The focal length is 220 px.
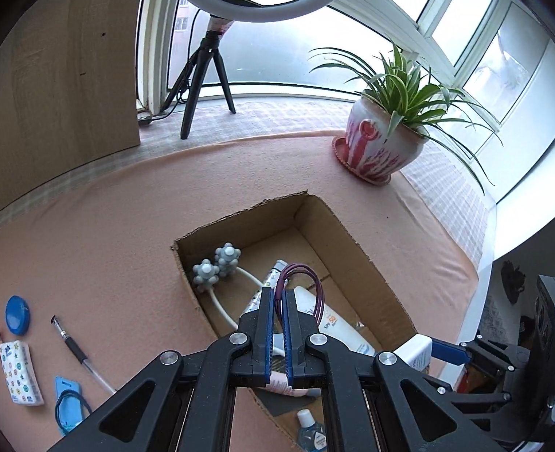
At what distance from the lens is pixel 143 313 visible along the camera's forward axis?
0.189 m

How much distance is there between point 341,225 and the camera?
0.789 ft

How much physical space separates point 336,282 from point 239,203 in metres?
0.164

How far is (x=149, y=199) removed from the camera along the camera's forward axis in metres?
0.265

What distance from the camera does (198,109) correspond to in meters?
0.422

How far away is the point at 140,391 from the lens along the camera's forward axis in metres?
0.044

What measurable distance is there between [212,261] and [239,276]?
1.31 inches

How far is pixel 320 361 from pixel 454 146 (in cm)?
168.0

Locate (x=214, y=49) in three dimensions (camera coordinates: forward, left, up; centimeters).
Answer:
(28.3, 10.6, 30.1)

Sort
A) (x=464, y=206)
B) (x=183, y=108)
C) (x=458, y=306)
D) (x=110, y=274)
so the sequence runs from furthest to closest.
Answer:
(x=464, y=206), (x=183, y=108), (x=458, y=306), (x=110, y=274)

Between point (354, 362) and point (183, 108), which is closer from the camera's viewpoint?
point (354, 362)

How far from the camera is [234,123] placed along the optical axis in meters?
0.421

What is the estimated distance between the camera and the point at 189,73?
30.6 centimetres

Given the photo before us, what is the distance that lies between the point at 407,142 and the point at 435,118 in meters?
0.083

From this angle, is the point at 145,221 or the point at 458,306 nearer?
the point at 145,221

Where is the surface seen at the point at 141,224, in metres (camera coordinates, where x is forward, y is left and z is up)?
(0.242, 0.168, 0.003)

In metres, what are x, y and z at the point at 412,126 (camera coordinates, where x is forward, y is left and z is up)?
(0.322, -0.241, 0.180)

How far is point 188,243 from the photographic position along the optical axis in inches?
7.52

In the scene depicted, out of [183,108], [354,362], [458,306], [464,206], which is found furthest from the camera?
[464,206]

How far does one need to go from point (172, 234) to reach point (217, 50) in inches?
12.50

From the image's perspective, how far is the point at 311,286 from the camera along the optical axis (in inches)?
9.90

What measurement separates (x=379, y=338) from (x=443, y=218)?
43.1 centimetres

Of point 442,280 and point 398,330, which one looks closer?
point 398,330
